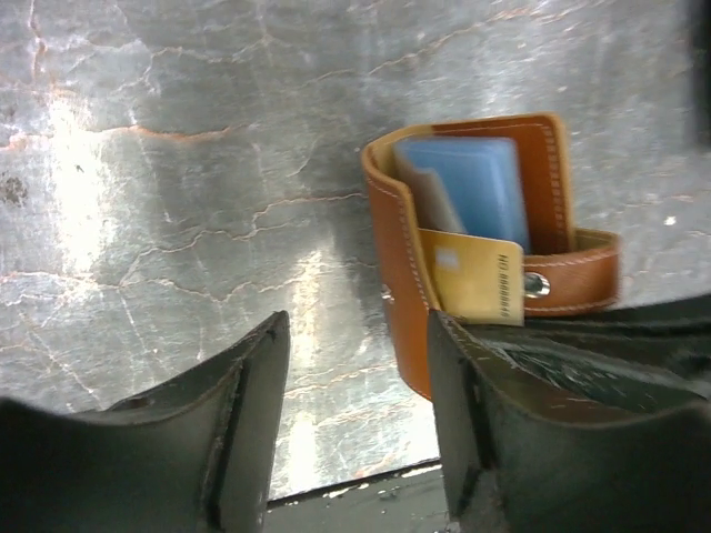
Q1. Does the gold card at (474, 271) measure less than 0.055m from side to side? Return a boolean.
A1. True

